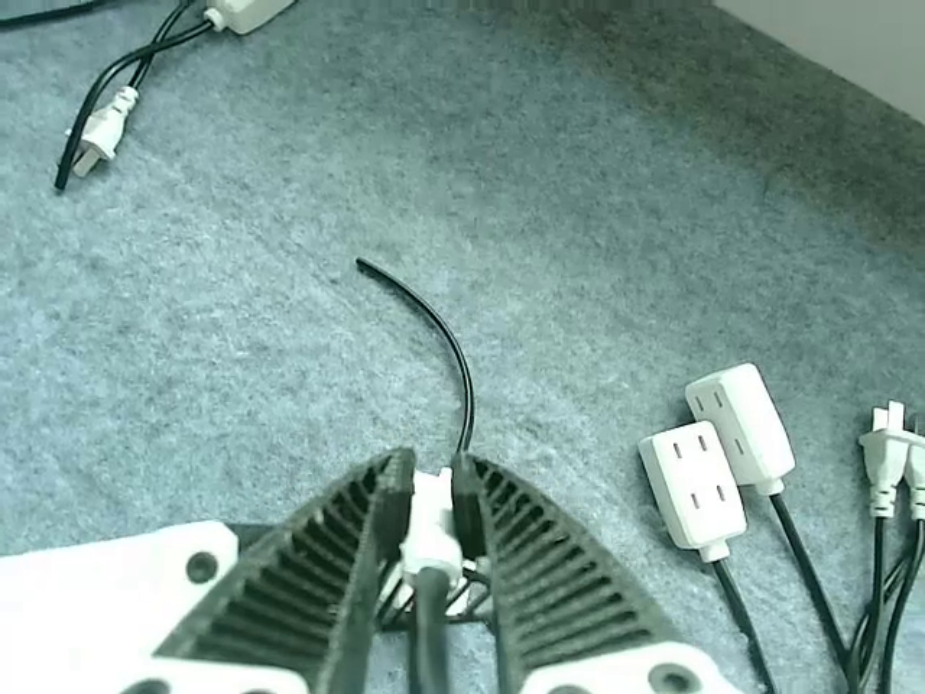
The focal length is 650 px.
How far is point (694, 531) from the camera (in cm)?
26.8
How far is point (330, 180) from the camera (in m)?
0.334
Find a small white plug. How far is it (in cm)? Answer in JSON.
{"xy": [104, 129], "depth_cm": 31.6}
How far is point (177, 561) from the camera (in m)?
0.119
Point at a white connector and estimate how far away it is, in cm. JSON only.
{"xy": [695, 490], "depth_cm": 27.3}
